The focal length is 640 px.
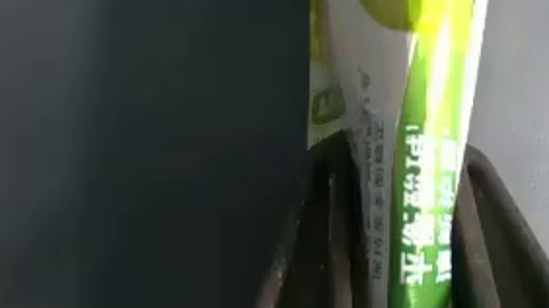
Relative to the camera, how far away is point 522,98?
14.3 centimetres

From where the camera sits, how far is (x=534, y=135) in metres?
0.14

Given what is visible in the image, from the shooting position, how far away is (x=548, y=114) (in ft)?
0.46

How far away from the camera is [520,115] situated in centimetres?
14.3
